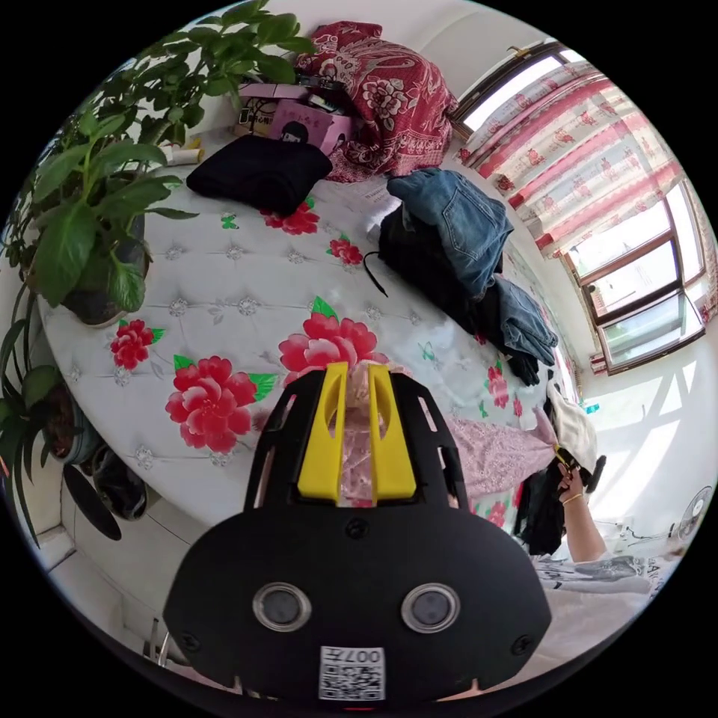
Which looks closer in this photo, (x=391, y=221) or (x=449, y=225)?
(x=449, y=225)

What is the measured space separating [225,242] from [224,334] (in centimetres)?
18.5

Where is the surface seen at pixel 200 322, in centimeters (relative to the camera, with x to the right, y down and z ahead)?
(-23.4, -6.1, 25.1)

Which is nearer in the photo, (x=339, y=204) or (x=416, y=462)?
(x=416, y=462)

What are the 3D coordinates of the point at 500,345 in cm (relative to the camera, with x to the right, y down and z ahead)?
(44.1, -6.2, 57.8)

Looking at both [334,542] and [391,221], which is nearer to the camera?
[334,542]

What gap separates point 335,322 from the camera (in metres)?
0.355

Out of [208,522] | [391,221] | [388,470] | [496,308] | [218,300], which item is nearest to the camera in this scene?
[388,470]

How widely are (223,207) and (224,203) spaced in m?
0.017

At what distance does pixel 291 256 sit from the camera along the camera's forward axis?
1.150 feet

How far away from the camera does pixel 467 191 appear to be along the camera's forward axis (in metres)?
0.341

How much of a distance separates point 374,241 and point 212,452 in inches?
21.18

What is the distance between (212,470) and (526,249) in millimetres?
2076

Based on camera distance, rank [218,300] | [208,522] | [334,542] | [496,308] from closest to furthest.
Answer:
[334,542]
[208,522]
[218,300]
[496,308]

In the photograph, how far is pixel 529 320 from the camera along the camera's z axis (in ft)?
1.697

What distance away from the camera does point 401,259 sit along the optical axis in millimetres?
443

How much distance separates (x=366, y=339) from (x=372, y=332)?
0.070 ft

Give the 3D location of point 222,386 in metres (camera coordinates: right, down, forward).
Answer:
(-0.187, 0.029, 0.248)

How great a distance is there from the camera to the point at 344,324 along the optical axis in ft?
1.193

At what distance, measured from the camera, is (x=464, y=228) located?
12.99 inches

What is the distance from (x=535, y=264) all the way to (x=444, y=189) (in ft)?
5.383

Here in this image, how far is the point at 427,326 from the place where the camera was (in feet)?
1.543

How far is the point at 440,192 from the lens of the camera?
30.7cm
